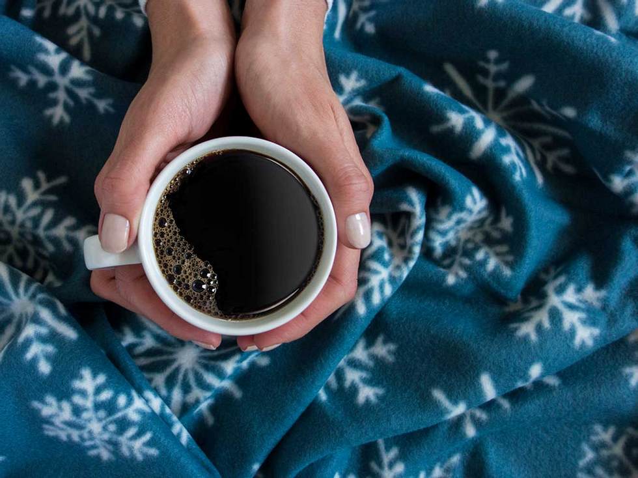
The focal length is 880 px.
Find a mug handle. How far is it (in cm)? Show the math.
Position in the image: (107, 257)
Edge pixels: (84, 253), (141, 258)
Apparent size = √((141 - 84)² + (258 - 253)²) = 57 px
Physical size ≈ 2.7 cm
Distance from the camera = focal length · physical size / apparent size = 880 · 2.7 / 57 = 41.7 cm
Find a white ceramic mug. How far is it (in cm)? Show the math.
Position in the image: (152, 265)
Edge pixels: (84, 259), (336, 224)
Apparent size = √((336 - 84)² + (259 - 224)²) = 254 px
Physical size ≈ 12.3 cm
Distance from the camera = focal length · physical size / apparent size = 880 · 12.3 / 254 = 42.6 cm
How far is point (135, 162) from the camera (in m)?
0.434
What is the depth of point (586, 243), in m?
0.526
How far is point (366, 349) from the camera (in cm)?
52.0
